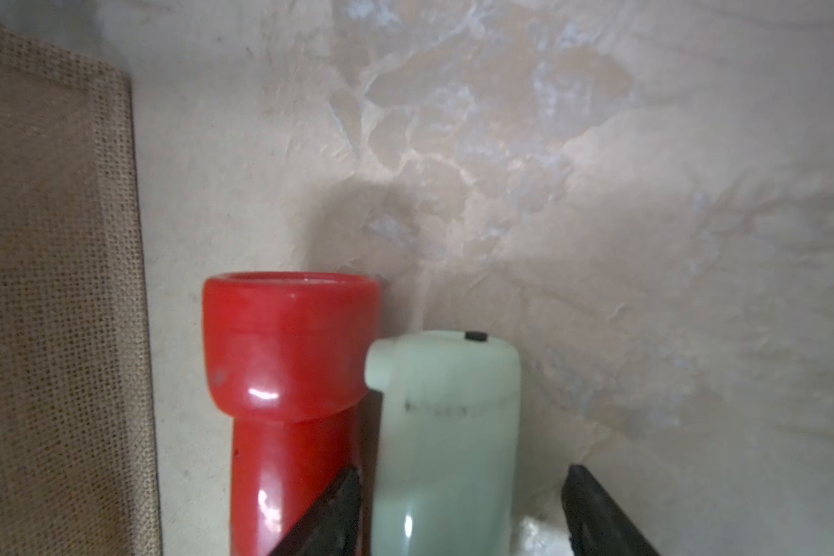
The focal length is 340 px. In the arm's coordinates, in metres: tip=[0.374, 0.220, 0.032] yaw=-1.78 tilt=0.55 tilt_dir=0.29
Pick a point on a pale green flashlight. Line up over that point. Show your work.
Pale green flashlight: pixel (447, 418)
Going straight down, the gripper lands at: (466, 492)
Gap right in the picture: about 0.001 m
Gap up in the picture: about 0.025 m
Picture right, in the arm's axes = (cos(yaw), sin(yaw)) = (cos(-1.78), sin(-1.78)) = (-0.208, -0.978)
Picture up, in the arm's axes = (-sin(yaw), cos(yaw)) = (0.978, -0.208)
Move = gap right * picture right + gap up * picture up = 0.001 * (-0.208, -0.978) + 0.025 * (0.978, -0.208) = (0.024, -0.006) m
Goal = tip + move = (0.374, 0.220) + (0.024, -0.006) = (0.398, 0.214) m
Distance to move = sqrt(0.024^2 + (-0.006)^2) = 0.025 m
Lined up already (within 0.02 m)? 0.025 >= 0.02, so no
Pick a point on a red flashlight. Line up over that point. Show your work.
Red flashlight: pixel (289, 354)
Going straight down, the gripper lands at: (466, 492)
Gap right in the picture: about -0.037 m
Gap up in the picture: about 0.038 m
Picture right, in the arm's axes = (cos(yaw), sin(yaw)) = (cos(-1.78), sin(-1.78)) = (-0.208, -0.978)
Picture up, in the arm's axes = (-sin(yaw), cos(yaw)) = (0.978, -0.208)
Move = gap right * picture right + gap up * picture up = -0.037 * (-0.208, -0.978) + 0.038 * (0.978, -0.208) = (0.045, 0.028) m
Goal = tip + move = (0.374, 0.220) + (0.045, 0.028) = (0.419, 0.248) m
Distance to move = sqrt(0.045^2 + 0.028^2) = 0.053 m
Lined up already (within 0.02 m)? 0.053 >= 0.02, so no
